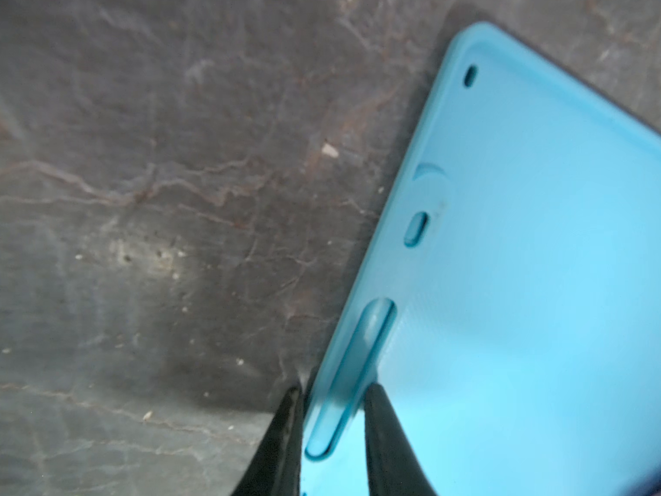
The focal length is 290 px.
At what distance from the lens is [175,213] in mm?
65

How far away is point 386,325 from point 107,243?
2.91 inches

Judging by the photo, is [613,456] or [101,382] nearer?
[101,382]

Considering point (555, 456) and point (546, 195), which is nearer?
point (546, 195)

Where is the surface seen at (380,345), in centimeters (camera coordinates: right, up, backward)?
(1.5, -2.8, -8.9)

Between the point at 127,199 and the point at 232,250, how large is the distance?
0.078 feet

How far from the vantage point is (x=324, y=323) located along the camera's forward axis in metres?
0.083

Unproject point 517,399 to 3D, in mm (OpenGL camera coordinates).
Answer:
(68, -51, -107)

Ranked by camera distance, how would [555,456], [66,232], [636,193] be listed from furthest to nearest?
1. [555,456]
2. [636,193]
3. [66,232]

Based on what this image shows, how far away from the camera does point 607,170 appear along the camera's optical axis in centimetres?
8.1

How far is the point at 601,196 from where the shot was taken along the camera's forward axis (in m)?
0.084

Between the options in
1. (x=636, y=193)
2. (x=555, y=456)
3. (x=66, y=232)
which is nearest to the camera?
(x=66, y=232)

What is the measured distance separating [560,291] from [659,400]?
8.5 cm

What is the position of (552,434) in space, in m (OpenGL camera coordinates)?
(0.088, -0.069, -0.118)

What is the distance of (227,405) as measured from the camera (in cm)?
8.7

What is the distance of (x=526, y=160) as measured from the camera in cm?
7.6

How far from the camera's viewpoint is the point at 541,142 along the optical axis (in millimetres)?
75

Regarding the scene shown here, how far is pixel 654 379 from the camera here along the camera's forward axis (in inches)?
4.63

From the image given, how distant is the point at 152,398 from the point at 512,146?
0.115 m

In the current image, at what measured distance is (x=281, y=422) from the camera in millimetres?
78

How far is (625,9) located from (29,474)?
19.1 centimetres

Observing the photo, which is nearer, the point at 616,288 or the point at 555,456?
the point at 616,288

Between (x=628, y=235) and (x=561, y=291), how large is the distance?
0.025 metres
